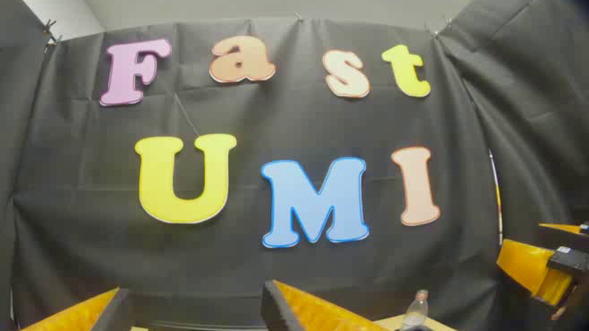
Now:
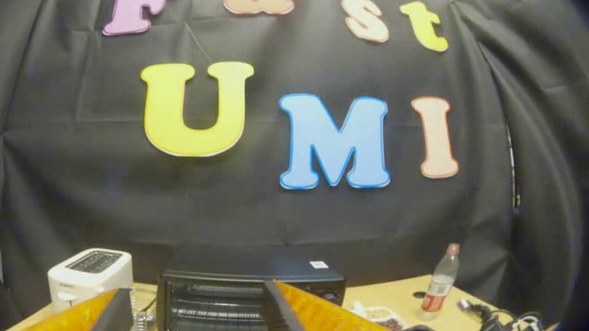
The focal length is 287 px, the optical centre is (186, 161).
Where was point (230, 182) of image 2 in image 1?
[218, 242]
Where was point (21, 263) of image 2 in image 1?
[31, 308]
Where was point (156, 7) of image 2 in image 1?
[147, 77]
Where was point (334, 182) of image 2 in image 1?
[313, 239]
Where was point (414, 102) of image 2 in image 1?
[394, 155]
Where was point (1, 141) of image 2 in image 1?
[11, 203]
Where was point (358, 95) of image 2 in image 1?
[337, 156]
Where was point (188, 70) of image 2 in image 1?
[177, 143]
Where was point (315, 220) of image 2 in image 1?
[297, 273]
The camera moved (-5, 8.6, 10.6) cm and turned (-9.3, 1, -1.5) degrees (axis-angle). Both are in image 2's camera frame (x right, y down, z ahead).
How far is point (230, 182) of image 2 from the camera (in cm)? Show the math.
Match in image 1: (218, 242)
Lens distortion: too large to triangulate
Estimated depth ≈ 82.1 cm
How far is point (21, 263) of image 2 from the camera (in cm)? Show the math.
Match in image 1: (31, 308)
Lens distortion: too large to triangulate
Estimated depth ≈ 85.2 cm
